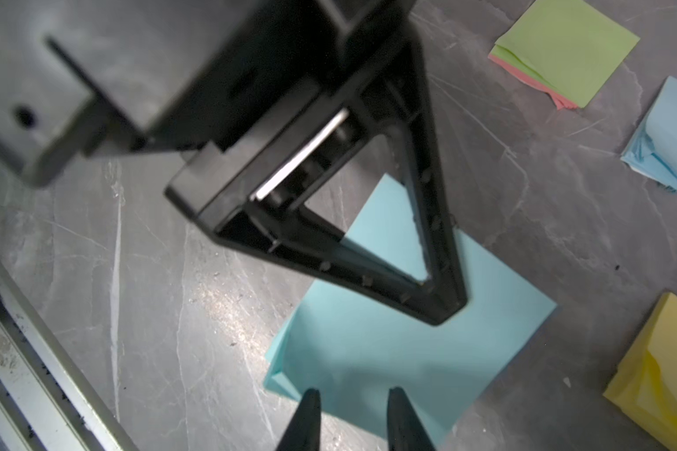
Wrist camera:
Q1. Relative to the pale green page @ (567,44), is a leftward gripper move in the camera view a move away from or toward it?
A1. away from

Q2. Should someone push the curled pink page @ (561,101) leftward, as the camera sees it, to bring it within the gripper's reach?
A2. yes

